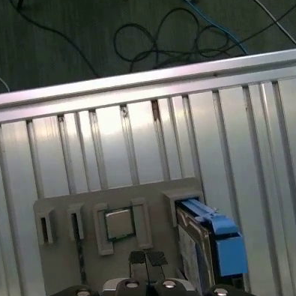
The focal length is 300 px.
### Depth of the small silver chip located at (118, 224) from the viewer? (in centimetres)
35.4

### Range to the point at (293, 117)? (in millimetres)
400

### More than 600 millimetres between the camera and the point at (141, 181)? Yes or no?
no

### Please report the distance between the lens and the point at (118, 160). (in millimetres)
374

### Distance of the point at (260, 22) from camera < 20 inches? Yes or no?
no

